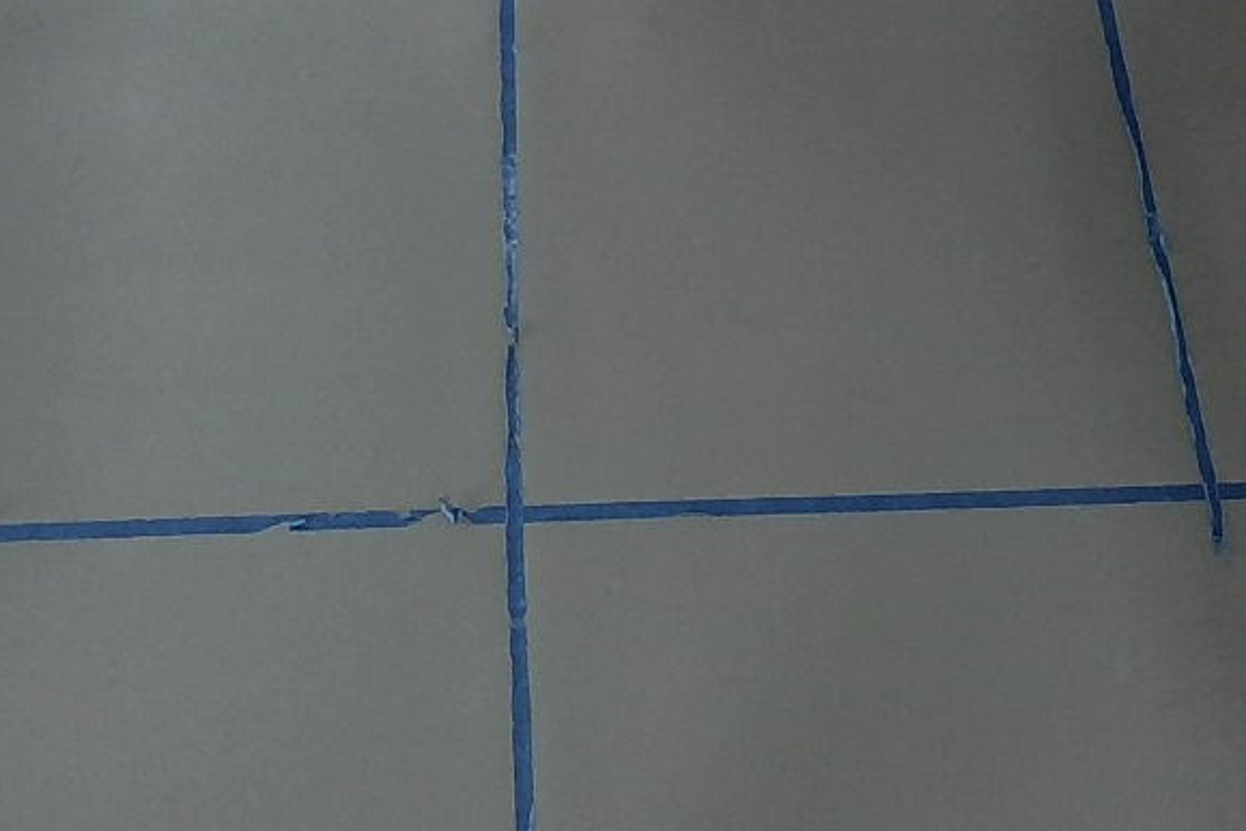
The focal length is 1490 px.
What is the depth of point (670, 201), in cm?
92.0
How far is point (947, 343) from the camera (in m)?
0.89
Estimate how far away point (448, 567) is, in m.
0.82
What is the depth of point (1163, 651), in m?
0.82
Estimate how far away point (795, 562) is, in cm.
83.0
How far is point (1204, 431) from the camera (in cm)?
88.0
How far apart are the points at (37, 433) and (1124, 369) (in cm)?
63.2
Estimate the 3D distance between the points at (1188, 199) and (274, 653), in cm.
61.6
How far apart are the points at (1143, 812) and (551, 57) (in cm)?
56.4
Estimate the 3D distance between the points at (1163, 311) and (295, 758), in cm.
56.7
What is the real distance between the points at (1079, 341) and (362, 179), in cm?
44.4
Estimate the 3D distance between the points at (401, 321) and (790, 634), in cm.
28.8
